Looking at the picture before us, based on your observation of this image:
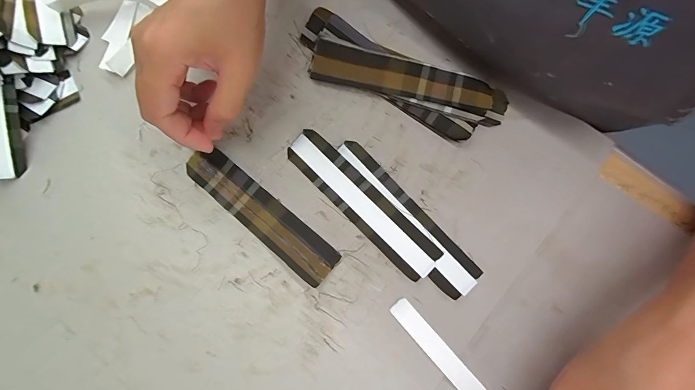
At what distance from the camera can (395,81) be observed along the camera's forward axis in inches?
10.75

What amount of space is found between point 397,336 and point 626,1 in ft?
0.760

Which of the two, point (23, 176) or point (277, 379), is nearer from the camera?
point (277, 379)

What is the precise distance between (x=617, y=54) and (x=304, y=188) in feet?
0.681

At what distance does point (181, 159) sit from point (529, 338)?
0.296 m

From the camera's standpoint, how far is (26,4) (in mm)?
285

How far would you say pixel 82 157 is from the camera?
11.03 inches

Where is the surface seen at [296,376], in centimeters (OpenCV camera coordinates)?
(-3.6, 13.0, 25.0)

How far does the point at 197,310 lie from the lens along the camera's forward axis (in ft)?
0.849

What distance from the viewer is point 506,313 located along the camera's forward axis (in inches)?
9.97

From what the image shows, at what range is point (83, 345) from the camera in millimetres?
256

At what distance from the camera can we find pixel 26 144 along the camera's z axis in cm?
27.9

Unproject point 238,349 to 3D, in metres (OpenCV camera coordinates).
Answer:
(-0.079, 0.113, 0.254)

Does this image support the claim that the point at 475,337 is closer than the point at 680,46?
No

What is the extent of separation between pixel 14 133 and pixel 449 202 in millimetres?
341

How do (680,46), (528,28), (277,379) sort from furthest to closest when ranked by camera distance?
(277,379) → (528,28) → (680,46)

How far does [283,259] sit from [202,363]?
0.307ft

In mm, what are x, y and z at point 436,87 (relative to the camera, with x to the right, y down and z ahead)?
(70, -84, 273)

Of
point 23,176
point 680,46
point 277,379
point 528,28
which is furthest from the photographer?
point 23,176

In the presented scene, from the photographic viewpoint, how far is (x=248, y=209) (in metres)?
0.272

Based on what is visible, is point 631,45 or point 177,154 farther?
point 177,154

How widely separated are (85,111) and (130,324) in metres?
0.176

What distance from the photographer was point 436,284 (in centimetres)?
25.6
